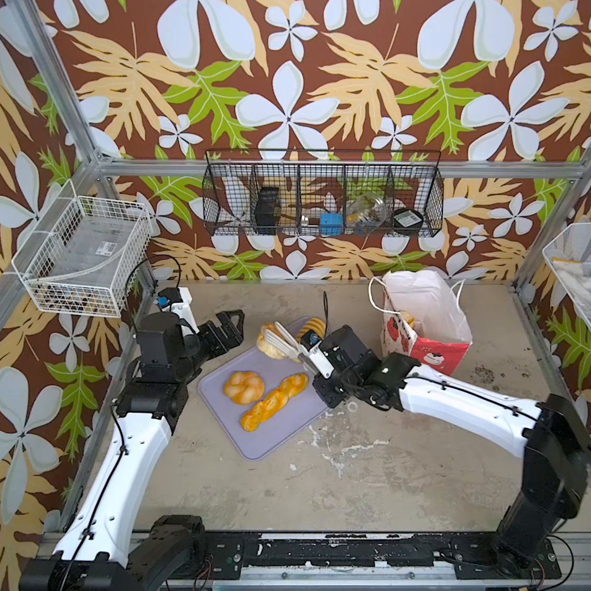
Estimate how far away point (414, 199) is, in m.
1.035
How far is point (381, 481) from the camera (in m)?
0.851
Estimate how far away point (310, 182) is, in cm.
98.2
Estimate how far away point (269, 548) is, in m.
0.767
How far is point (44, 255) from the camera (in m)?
0.736
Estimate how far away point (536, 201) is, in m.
1.055
